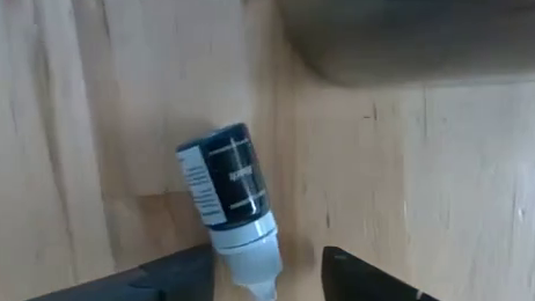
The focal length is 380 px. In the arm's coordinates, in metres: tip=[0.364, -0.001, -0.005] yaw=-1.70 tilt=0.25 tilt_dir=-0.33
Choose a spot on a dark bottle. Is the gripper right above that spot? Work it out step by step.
Dark bottle: at (233, 211)
Where the gripper would land: (272, 261)
Offset right in the image ≈ -0.012 m
Offset up in the image ≈ 0.017 m
Image right, in the arm's axes = (cos(yaw), sin(yaw)) = (cos(-1.70), sin(-1.70)) = (-0.129, -0.992)
Image up, in the arm's axes = (-sin(yaw), cos(yaw)) = (0.992, -0.129)
Move = offset right × image right + offset up × image up = -0.012 × (-0.129, -0.992) + 0.017 × (0.992, -0.129) = (0.018, 0.010) m
New position = tip + move = (0.364, -0.001) + (0.018, 0.010) = (0.382, 0.009) m
Distance to move = √(0.018² + 0.010²) = 0.021 m
Lined up (within 0.02 m)? 0.021 ≥ 0.02, so no
